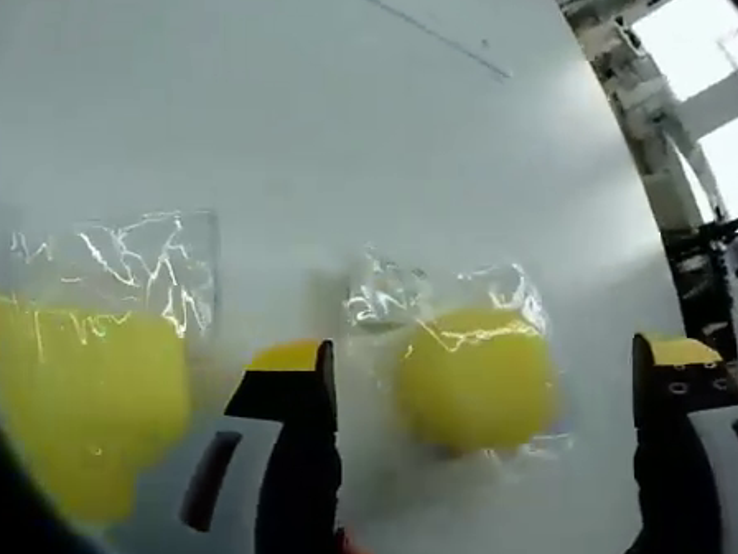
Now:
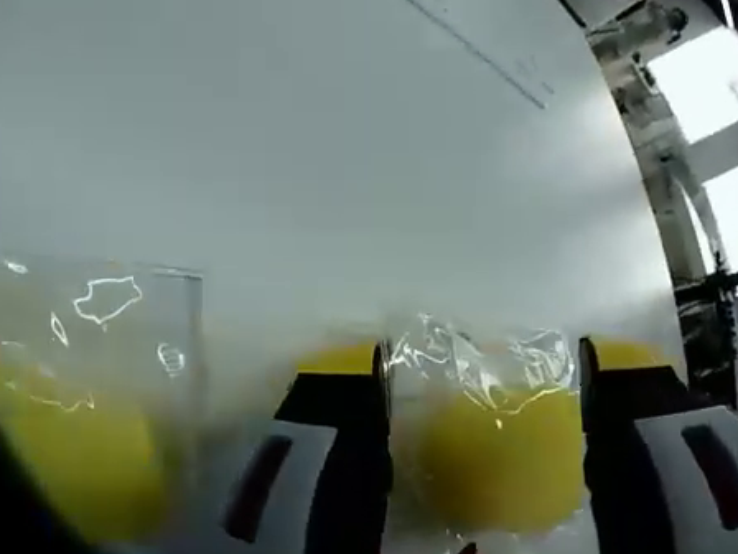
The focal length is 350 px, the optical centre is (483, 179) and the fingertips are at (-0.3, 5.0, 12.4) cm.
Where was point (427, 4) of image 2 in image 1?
out of view
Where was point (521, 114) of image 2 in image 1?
[494, 92]
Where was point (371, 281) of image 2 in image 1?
[357, 230]
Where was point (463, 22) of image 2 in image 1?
[426, 11]
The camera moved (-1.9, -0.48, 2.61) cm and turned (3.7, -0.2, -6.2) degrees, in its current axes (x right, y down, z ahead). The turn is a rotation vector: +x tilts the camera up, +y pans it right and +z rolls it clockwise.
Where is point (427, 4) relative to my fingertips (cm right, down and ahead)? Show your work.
Match in image 1: out of view, so can't triangulate
Estimated depth ≈ 26.4 cm
Right of the camera ≈ -4.7 cm
Down from the camera ≈ -14.7 cm
Offset = (right, down, depth) - fingertips = (-4.7, -14.7, 26.4) - (-0.3, 5.0, 12.4) = (-4.4, -19.7, 14.0) cm
Would closing now pinch that exact spot? no
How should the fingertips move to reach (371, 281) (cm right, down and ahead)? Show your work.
Match in image 1: (357, 230)
Lens distortion: too large to triangulate
Estimated depth ≈ 13.3 cm
Right of the camera ≈ -4.6 cm
Down from the camera ≈ 4.1 cm
Offset = (right, down, depth) - fingertips = (-4.6, 4.1, 13.3) - (-0.3, 5.0, 12.4) = (-4.3, -0.9, 0.9) cm
Would closing now pinch that exact spot? maybe
